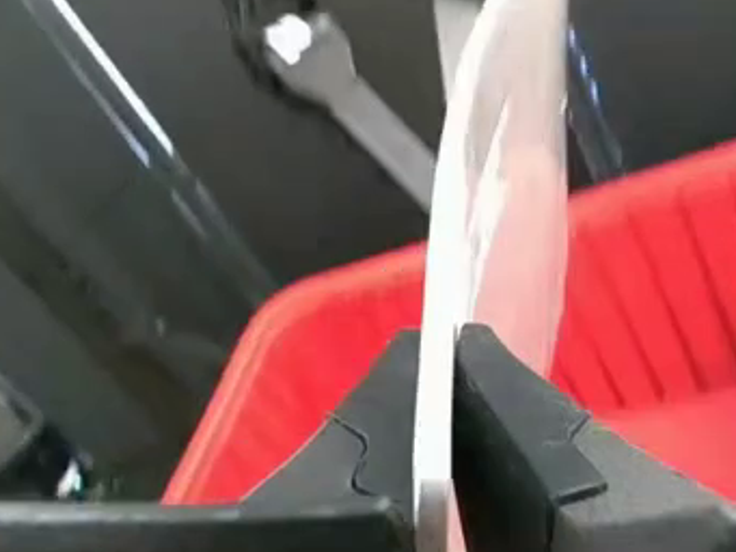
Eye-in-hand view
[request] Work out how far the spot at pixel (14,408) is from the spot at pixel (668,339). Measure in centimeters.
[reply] 67.5 cm
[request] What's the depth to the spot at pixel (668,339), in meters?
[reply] 0.516 m
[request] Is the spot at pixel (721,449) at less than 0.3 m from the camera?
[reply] nope
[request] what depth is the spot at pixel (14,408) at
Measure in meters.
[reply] 0.783 m
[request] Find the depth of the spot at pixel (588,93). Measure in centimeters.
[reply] 88.7 cm
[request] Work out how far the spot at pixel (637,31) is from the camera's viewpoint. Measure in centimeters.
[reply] 86.3 cm
